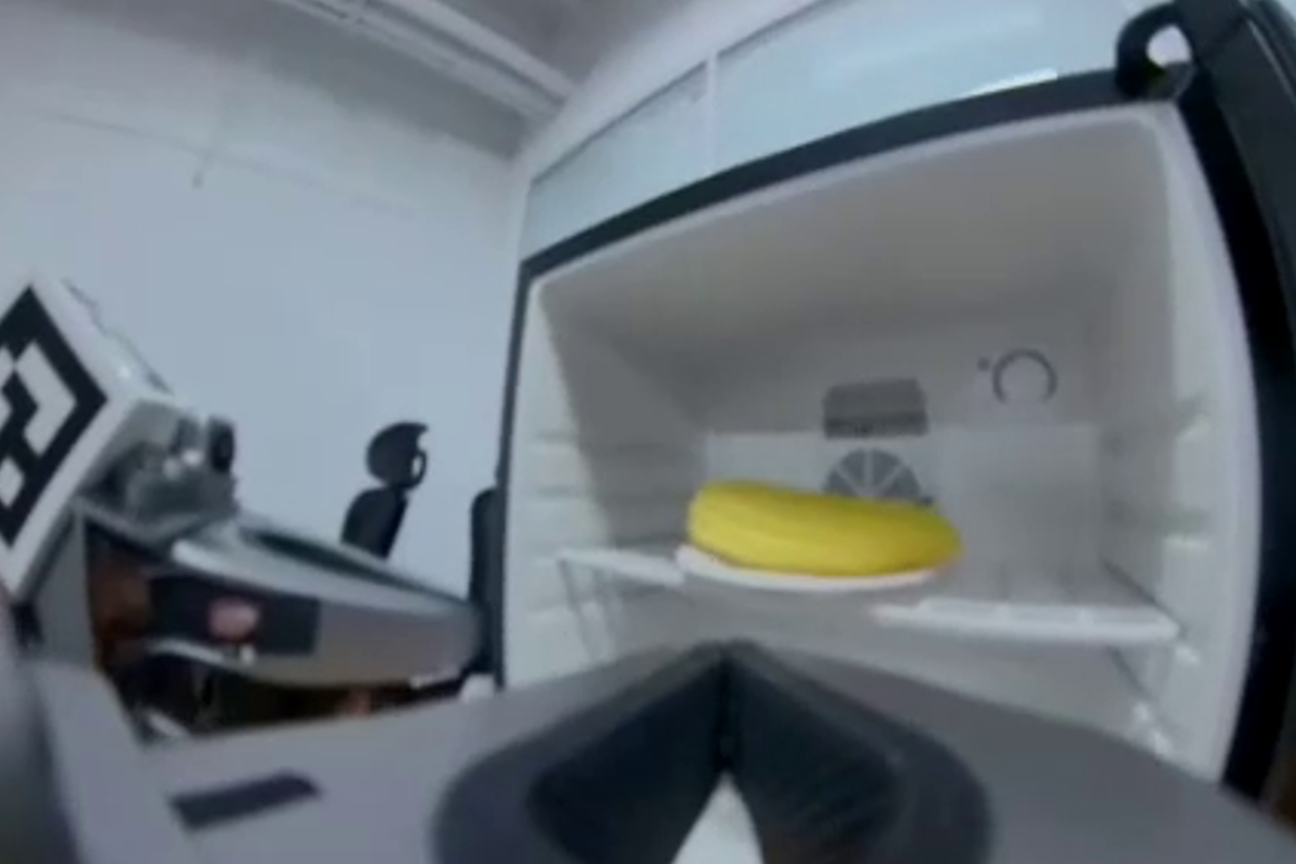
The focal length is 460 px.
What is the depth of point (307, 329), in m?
1.281
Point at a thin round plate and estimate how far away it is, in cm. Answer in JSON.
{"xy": [697, 562], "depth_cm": 23.6}
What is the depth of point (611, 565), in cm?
27.6
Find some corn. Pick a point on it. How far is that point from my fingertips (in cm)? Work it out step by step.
Where the fingertips would meet: pixel (691, 643), depth: about 10.7 cm
Corn: pixel (746, 525), depth: about 23.6 cm
Forward = object depth - fingertip depth = 23.6 - 10.7 = 12.9 cm
Right of the fingertips: about 2.0 cm
Down from the fingertips: about -0.2 cm
Distance = sqrt(forward^2 + right^2 + down^2) = sqrt(12.9^2 + 2.0^2 + (-0.2)^2) = 13.1 cm
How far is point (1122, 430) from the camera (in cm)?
19.8
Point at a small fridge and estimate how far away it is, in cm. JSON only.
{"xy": [1132, 317], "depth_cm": 16.6}
